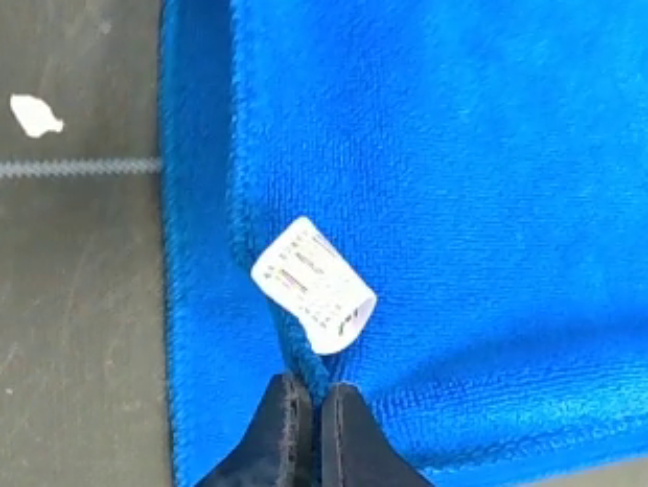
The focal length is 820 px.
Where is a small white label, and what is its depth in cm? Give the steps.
Location: (297, 270)
Opposite edges: (273, 242), (356, 336)
Span in pixels = √((356 − 273)² + (336 − 242)²) = 125 px
Physical span ≈ 2.3 cm
Distance from the camera = focal length × physical span ÷ span in pixels = 820 × 2.3 ÷ 125 = 15.1 cm
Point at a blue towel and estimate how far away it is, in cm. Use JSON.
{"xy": [586, 59], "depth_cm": 23.6}
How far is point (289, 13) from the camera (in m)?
0.195
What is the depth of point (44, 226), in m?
0.195
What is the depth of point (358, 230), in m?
0.201
